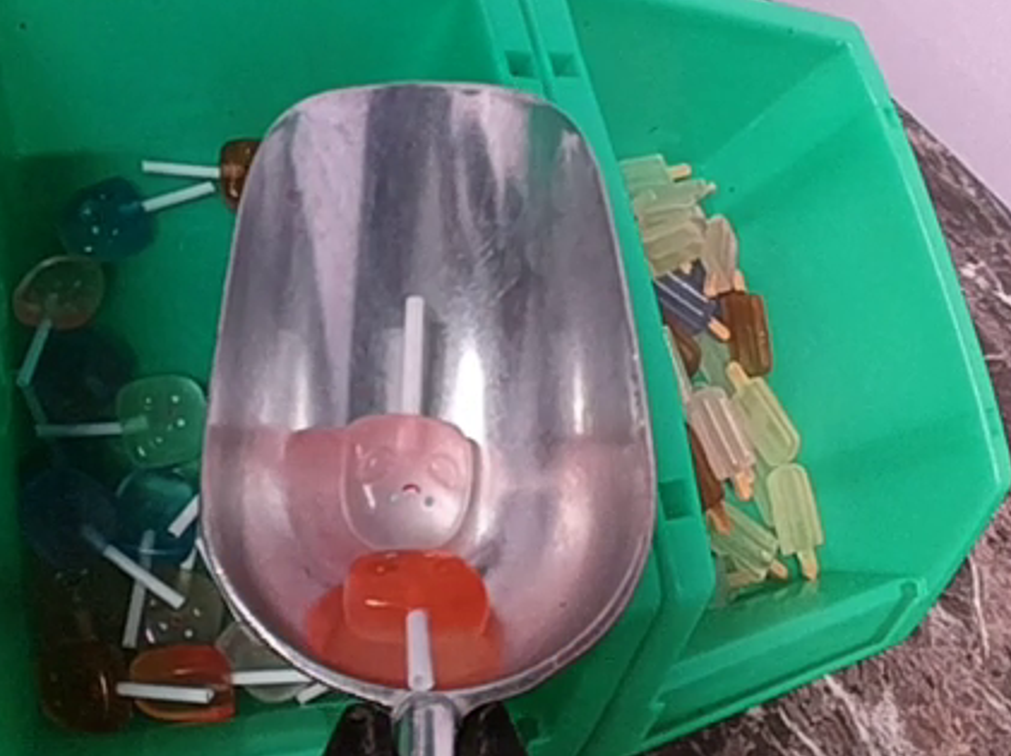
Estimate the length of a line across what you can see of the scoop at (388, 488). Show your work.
Physical size ≈ 5.8 cm
Opposite edges: (202, 488), (651, 488)
Apparent size = 651 - 202 = 449 px
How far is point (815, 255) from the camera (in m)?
0.227
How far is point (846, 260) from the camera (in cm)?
21.6
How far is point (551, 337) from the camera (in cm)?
11.2
